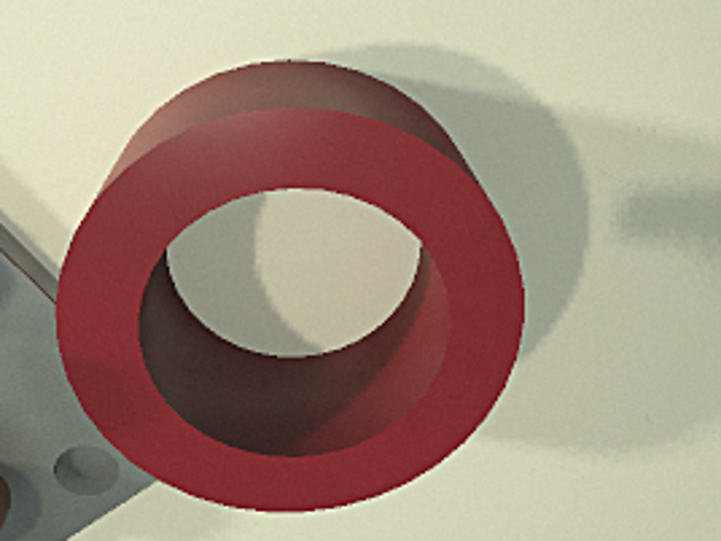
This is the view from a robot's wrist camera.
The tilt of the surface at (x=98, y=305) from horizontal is 0 deg.
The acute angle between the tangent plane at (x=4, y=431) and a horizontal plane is 0 deg.
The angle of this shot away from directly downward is 27 deg.
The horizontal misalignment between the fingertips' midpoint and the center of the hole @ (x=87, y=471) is 11.0 cm.
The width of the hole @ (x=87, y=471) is 2.0 cm.
